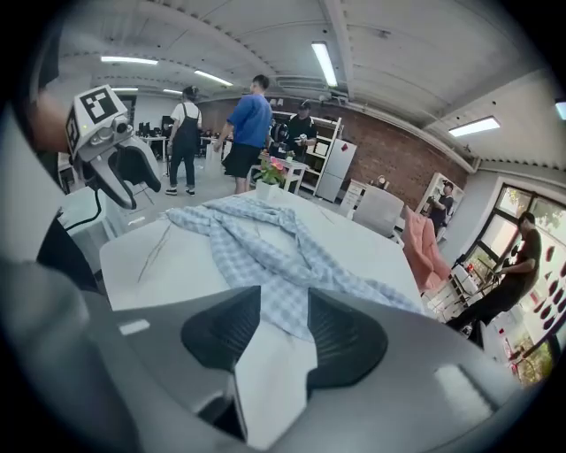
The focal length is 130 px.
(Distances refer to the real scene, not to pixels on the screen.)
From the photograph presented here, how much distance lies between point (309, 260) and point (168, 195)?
244.4 cm

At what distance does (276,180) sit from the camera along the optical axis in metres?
0.485

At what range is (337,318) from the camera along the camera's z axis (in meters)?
0.066

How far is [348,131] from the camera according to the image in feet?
9.632

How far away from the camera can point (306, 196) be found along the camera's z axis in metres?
3.182

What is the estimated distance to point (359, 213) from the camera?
132.7cm

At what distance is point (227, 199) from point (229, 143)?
16.309ft

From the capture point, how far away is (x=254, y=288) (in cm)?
9.3

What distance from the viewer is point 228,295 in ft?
0.225

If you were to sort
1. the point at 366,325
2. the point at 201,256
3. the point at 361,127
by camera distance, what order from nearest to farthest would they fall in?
the point at 366,325 → the point at 201,256 → the point at 361,127

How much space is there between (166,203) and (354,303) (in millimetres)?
2302

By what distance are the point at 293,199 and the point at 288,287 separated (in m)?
0.437

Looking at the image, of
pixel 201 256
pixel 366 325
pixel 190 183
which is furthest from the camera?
pixel 190 183

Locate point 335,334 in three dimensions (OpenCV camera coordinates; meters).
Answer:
(0.031, 0.070, 0.066)

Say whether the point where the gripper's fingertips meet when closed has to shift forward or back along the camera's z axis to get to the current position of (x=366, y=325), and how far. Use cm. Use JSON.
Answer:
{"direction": "back", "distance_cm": 5.1}

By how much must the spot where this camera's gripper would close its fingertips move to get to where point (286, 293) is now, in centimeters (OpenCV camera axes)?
(0.6, 6.5, 9.8)

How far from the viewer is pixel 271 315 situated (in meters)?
0.166

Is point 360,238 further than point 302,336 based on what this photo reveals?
Yes

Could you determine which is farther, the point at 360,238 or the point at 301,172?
the point at 301,172

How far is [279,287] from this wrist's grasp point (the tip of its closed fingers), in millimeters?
122

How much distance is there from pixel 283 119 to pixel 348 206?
3.115 meters

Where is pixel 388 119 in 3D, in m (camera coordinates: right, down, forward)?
(2.400, -2.433, 2.174)

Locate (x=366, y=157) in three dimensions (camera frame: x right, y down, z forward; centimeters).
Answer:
(211.0, -172.6, 299.3)

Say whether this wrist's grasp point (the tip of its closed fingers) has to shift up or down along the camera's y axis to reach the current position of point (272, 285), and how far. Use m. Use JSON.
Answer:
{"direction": "down", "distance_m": 0.054}

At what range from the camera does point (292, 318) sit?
168 millimetres

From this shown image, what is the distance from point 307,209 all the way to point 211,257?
1.346ft
